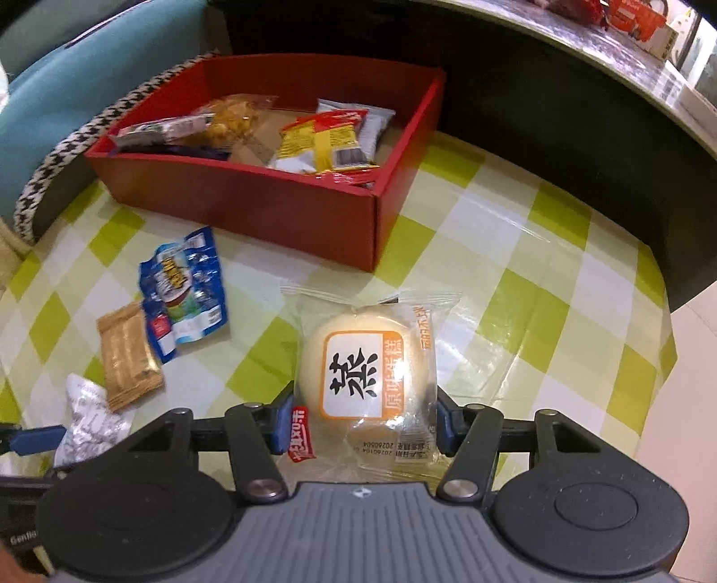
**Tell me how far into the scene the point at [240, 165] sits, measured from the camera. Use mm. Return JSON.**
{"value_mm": 168}

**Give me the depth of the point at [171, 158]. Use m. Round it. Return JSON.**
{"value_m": 0.18}

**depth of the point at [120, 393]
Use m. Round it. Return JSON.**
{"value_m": 0.18}

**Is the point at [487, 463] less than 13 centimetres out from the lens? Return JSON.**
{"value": true}

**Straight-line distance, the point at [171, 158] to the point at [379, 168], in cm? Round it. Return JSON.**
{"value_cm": 14}

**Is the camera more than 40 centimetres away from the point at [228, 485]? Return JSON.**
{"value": false}

